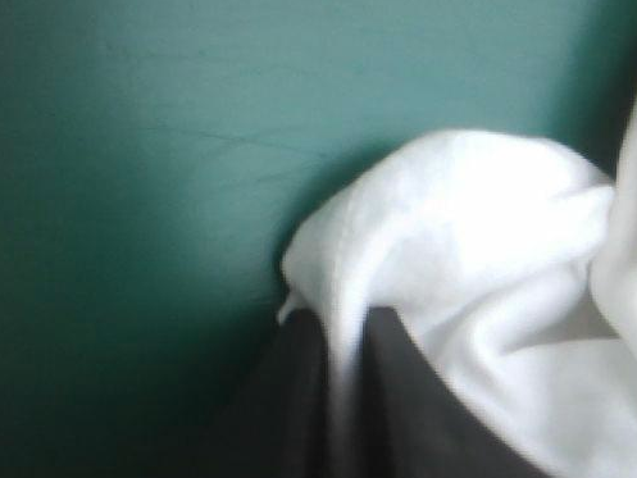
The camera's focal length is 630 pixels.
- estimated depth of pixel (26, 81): 113mm.
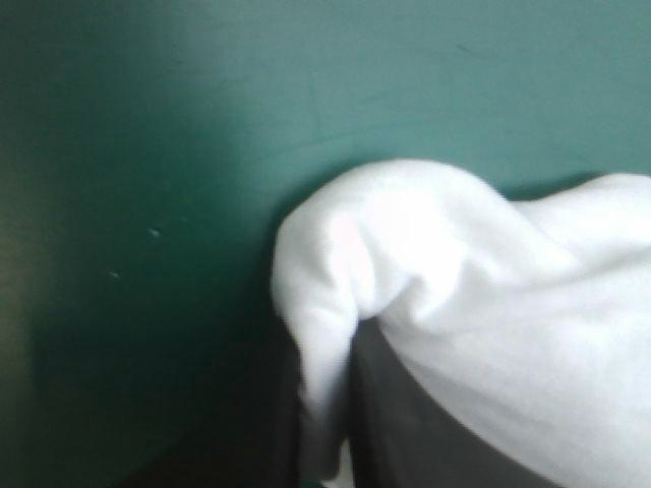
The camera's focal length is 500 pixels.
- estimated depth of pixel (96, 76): 105mm.
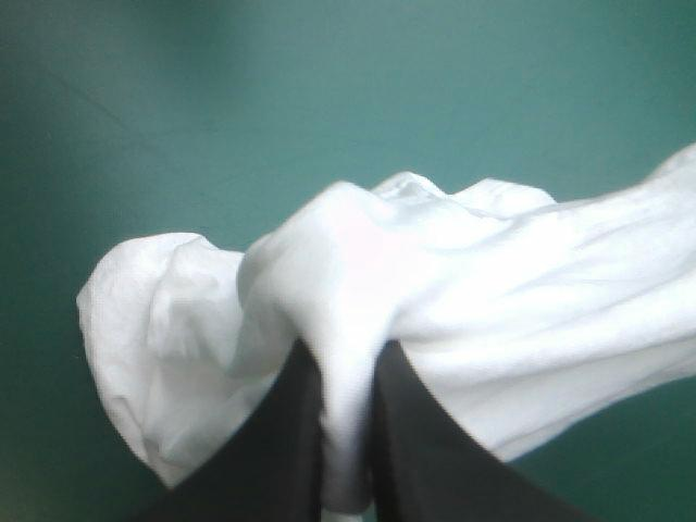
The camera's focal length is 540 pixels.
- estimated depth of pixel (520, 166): 425mm.
